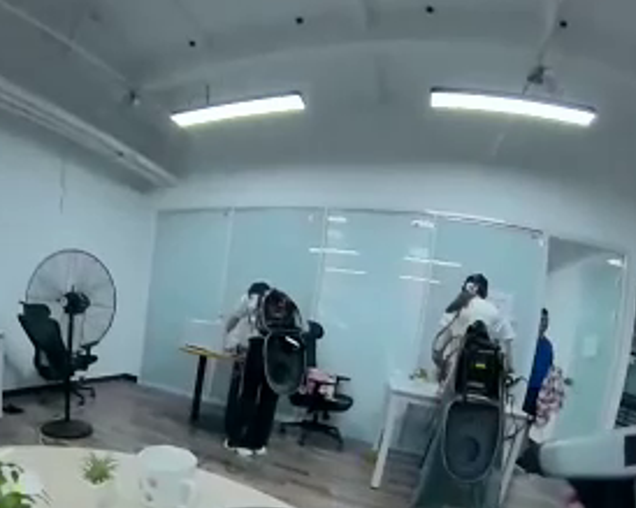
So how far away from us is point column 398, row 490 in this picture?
2.29 m.
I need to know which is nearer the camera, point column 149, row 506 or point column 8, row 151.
Point column 149, row 506.
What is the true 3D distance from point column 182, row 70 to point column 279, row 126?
1.29 m.
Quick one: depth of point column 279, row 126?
4.37 m.
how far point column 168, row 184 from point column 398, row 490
4.30 m.
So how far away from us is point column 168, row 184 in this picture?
4.47 m.
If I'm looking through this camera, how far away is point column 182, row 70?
3.49 m.
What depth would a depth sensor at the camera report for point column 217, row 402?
3.68 m.
